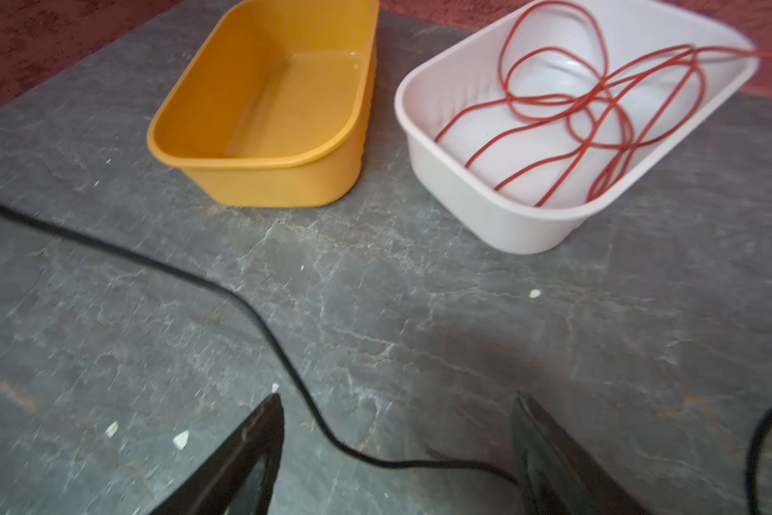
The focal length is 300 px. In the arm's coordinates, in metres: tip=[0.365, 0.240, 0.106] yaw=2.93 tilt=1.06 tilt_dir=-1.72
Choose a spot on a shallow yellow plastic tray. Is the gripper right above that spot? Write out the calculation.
Shallow yellow plastic tray: pixel (260, 121)
Where the gripper would land: (406, 431)
Offset right in the picture ≈ -0.147 m
Offset up in the picture ≈ 0.268 m
Picture right, in the arm's axes = (cos(yaw), sin(yaw)) = (cos(2.93), sin(2.93)) = (-0.978, 0.210)
Picture up, in the arm's axes = (-sin(yaw), cos(yaw)) = (-0.210, -0.978)
Move = offset right × picture right + offset up × picture up = -0.147 × (-0.978, 0.210) + 0.268 × (-0.210, -0.978) = (0.087, -0.293) m
Goal = tip + move = (0.365, 0.240) + (0.087, -0.293) = (0.452, -0.053) m
Length of the move = √(0.087² + (-0.293)²) = 0.306 m
Lined up (within 0.02 m)? 0.306 ≥ 0.02, so no
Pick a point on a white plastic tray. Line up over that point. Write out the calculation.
White plastic tray: pixel (454, 82)
Where the gripper would land: (406, 431)
Offset right in the picture ≈ 0.053 m
Offset up in the picture ≈ 0.243 m
Picture right, in the arm's axes = (cos(yaw), sin(yaw)) = (cos(2.93), sin(2.93)) = (-0.978, 0.210)
Picture up, in the arm's axes = (-sin(yaw), cos(yaw)) = (-0.210, -0.978)
Move = offset right × picture right + offset up × picture up = 0.053 × (-0.978, 0.210) + 0.243 × (-0.210, -0.978) = (-0.103, -0.227) m
Goal = tip + move = (0.365, 0.240) + (-0.103, -0.227) = (0.262, 0.013) m
Length of the move = √((-0.103)² + (-0.227)²) = 0.249 m
Lined up before moving (within 0.02 m)? 0.249 ≥ 0.02, so no
